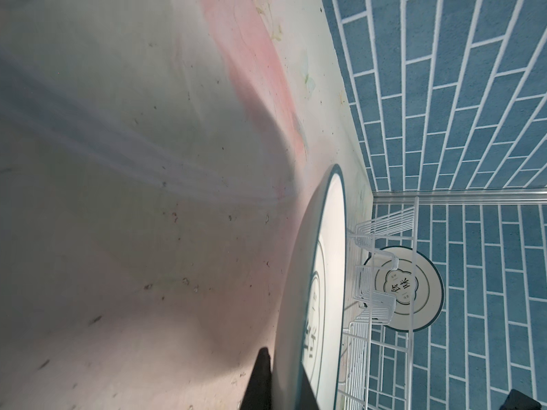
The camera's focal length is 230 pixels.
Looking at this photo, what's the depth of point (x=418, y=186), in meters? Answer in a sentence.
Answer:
From the viewpoint of this photo, point (x=418, y=186) is 0.724 m away.
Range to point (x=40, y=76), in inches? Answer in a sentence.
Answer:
The distance from the camera to point (x=40, y=76) is 3.1 in.
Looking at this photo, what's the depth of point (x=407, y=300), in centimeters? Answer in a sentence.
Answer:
Point (x=407, y=300) lies at roughly 49.7 cm from the camera.
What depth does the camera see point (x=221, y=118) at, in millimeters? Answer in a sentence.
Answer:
Point (x=221, y=118) has a depth from the camera of 149 mm.
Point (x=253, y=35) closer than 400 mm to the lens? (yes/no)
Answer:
Yes
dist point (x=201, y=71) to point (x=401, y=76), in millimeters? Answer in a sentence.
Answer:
Between point (x=201, y=71) and point (x=401, y=76), the distance is 399 mm.
